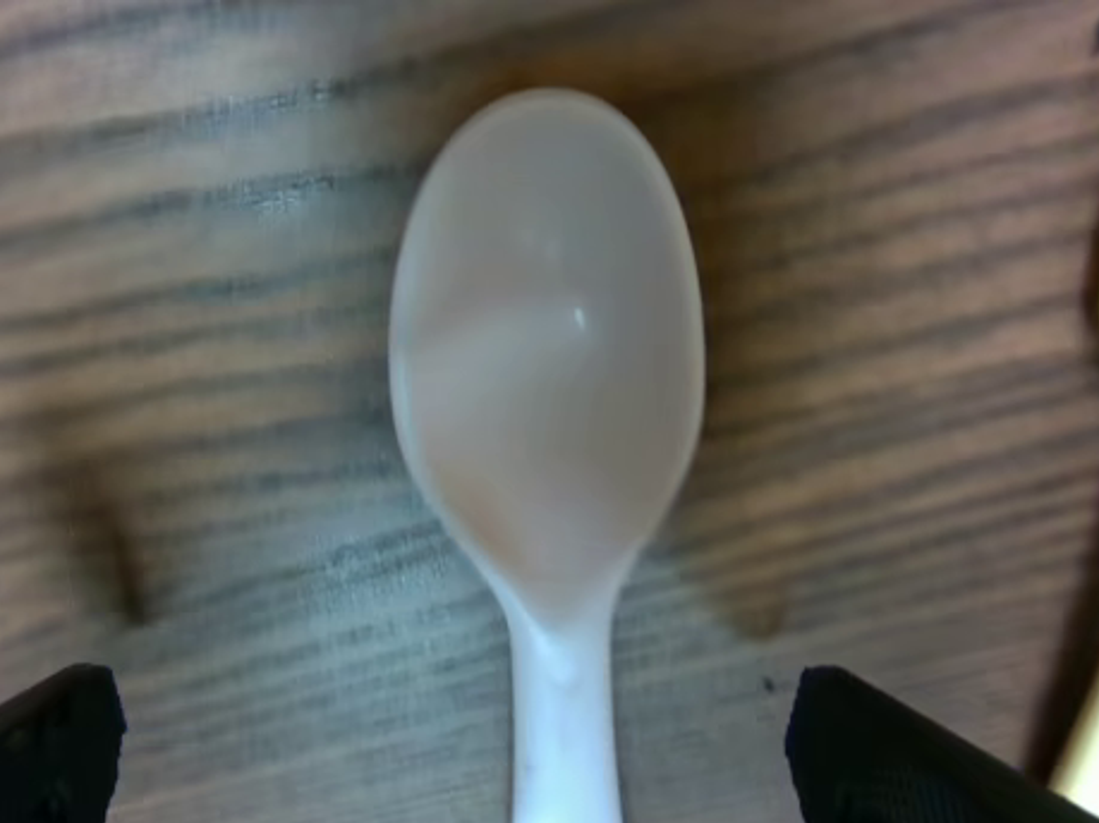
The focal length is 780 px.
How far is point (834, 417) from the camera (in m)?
0.091
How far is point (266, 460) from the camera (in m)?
0.095
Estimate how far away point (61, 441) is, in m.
0.094
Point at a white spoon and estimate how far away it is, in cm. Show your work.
Pixel: (549, 338)
Edge pixels: (413, 476), (683, 476)
Span in pixels = 683 - 413 = 270 px
Real span: about 3.0 cm
Depth = focal length * real span / span in pixels = 780 * 3.0 / 270 = 8.7 cm
